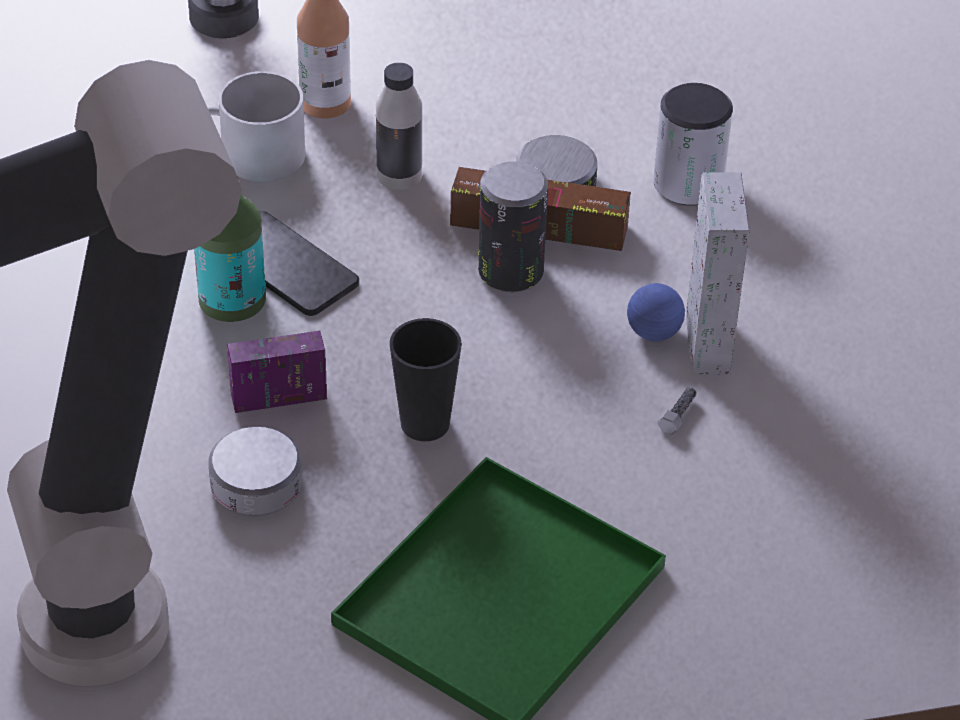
### Point (x=423, y=567) from the ball at (x=656, y=312), distance? Tell me briefly.
Estimated: 0.36m.

### The phone at (x=302, y=269) from the can at (x=255, y=471), distance? Tell me briefly.
Estimated: 0.30m.

### The box at (x=716, y=272) from point (x=290, y=364), distance? Tell me briefly.
Estimated: 0.41m.

### Point (x=95, y=52) from point (x=693, y=157), distance? Tell me briefly.
Estimated: 0.69m.

